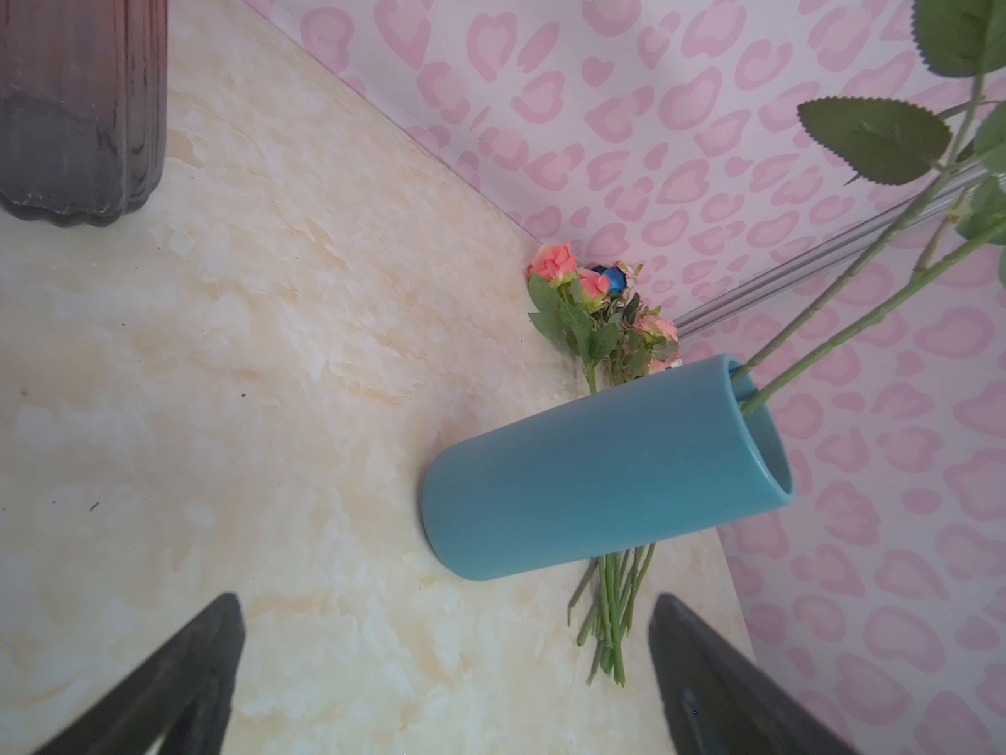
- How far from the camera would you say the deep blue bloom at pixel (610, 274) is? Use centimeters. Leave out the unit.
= 65.9
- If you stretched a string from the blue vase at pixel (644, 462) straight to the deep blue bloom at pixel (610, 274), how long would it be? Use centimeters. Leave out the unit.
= 51.5
